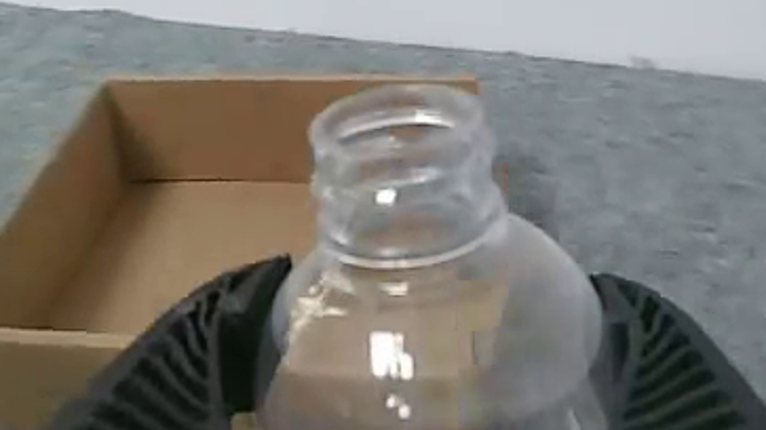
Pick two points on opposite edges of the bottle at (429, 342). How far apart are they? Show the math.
Actual size: about 4.0 cm
Edge pixels: (264, 342), (600, 342)
Apparent size = 600 - 264 = 336 px
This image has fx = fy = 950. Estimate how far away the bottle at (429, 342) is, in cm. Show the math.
Distance from the camera = focal length * actual size / apparent size = 950 * 4.0 / 336 = 11.3 cm
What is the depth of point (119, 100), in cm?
39.4
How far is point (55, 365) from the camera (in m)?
0.265
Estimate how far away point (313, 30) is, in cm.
53.5
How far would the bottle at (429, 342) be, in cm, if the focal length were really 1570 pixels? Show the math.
Distance from the camera = focal length * actual size / apparent size = 1570 * 4.0 / 336 = 18.7 cm
